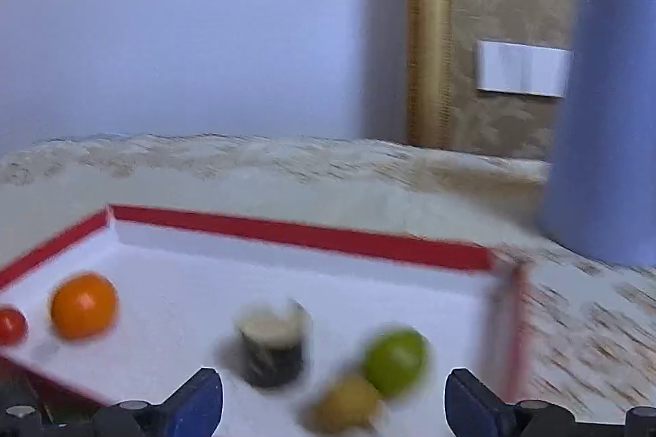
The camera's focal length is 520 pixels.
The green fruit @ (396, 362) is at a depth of 23 cm.
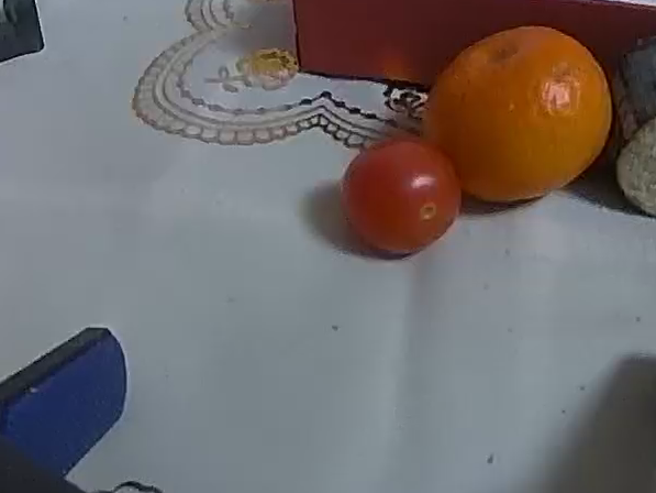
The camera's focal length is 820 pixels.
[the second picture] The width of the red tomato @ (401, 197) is 3 cm.
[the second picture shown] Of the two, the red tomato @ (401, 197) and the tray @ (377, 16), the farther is the tray.
